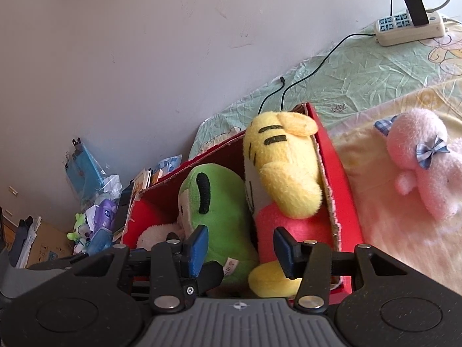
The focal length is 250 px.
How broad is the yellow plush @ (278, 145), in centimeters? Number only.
4.8
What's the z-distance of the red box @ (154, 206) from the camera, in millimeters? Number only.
390
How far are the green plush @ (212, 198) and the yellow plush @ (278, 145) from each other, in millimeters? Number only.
80
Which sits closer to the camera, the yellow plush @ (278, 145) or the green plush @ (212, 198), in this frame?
yellow plush
